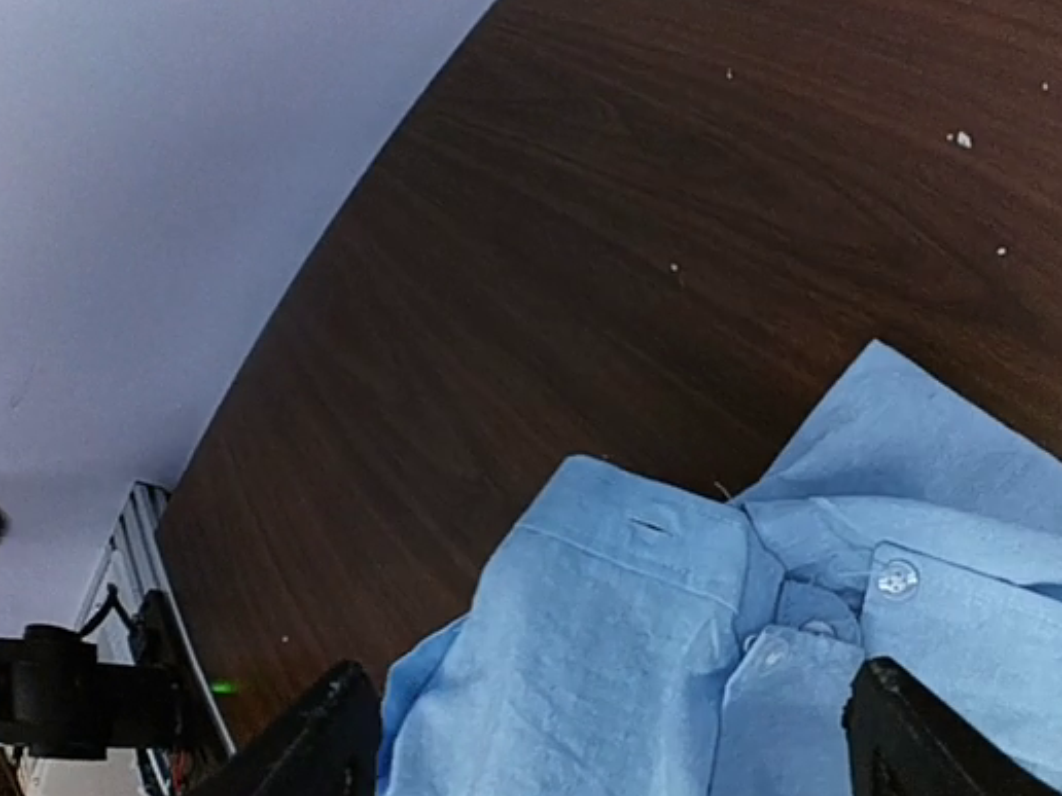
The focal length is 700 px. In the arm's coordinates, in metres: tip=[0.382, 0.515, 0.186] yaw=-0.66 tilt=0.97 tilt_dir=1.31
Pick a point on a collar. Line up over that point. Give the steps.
Collar: pixel (840, 597)
Where the gripper would land: (800, 672)
Error right in the image ≈ 0.008 m
Error up in the image ≈ 0.021 m
Image right, in the arm's axes = (cos(yaw), sin(yaw)) = (cos(-0.66), sin(-0.66)) = (0.790, -0.613)
Image up, in the arm's axes = (-sin(yaw), cos(yaw)) = (0.613, 0.790)
Move = error right × image right + error up × image up = 0.008 × (0.790, -0.613) + 0.021 × (0.613, 0.790) = (0.019, 0.012) m
Target = tip + move = (0.382, 0.515) + (0.019, 0.012) = (0.401, 0.527) m
Length of the move = √(0.019² + 0.012²) = 0.022 m
Already lined up (within 0.02 m)? 0.022 ≥ 0.02, so no
